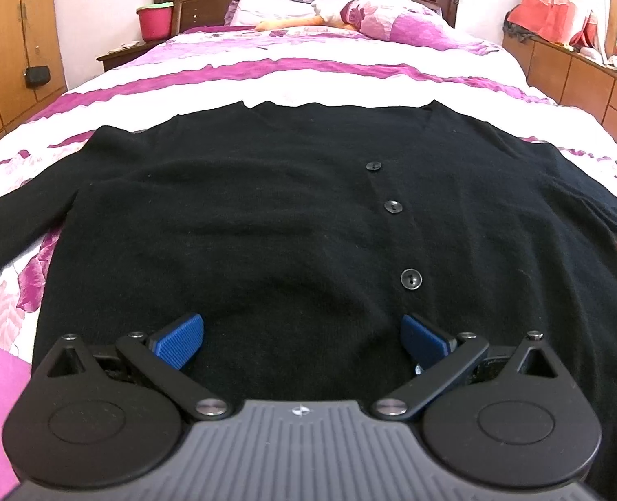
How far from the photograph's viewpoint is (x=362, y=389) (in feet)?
0.38

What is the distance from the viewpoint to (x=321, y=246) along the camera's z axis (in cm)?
16.1

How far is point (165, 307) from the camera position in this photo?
13.7cm

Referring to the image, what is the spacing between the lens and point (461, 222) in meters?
0.19

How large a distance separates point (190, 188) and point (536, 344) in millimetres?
217

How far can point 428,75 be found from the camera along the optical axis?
494 millimetres

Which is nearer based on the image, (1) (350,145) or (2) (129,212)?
(2) (129,212)

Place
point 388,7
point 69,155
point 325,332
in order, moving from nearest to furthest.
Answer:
point 325,332 → point 69,155 → point 388,7

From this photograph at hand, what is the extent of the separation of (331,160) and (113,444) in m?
0.23

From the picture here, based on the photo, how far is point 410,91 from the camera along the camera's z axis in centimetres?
38.7

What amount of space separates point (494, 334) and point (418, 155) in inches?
6.95

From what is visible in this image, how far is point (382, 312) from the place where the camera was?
13.7 cm

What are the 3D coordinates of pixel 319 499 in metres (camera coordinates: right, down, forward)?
(0.002, 0.040, 0.036)

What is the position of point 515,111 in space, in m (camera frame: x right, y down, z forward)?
(0.352, -0.232, 0.387)

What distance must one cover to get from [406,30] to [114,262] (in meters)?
1.13

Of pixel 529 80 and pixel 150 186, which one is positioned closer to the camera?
pixel 150 186

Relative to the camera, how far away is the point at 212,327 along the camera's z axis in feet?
0.43

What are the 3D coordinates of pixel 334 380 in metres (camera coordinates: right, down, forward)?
(0.011, 0.054, 0.118)

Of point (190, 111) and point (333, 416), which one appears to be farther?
point (190, 111)

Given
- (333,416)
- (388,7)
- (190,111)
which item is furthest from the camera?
(388,7)

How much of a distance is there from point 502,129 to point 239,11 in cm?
177.1

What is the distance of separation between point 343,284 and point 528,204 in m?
0.19

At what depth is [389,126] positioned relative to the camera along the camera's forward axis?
298 millimetres
